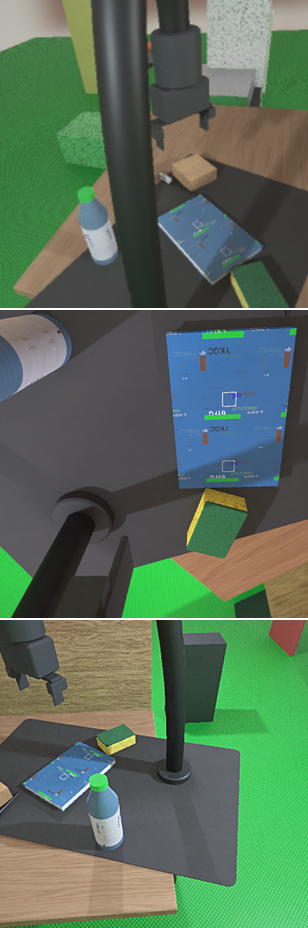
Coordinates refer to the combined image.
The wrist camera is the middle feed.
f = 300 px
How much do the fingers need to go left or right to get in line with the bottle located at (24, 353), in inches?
6.2 inches to the left
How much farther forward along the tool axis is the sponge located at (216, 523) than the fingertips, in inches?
8.5 inches
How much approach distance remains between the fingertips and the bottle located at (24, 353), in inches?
6.0 inches
